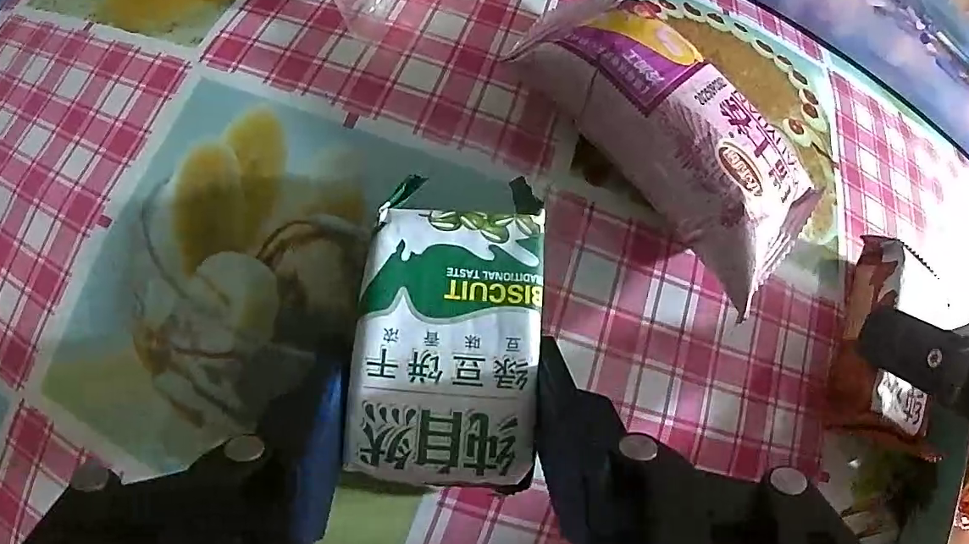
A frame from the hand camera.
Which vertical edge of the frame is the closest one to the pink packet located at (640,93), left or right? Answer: Right
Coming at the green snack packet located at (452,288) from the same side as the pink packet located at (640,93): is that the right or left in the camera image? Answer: Right
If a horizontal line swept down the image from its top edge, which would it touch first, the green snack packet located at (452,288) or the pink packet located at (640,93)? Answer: The pink packet
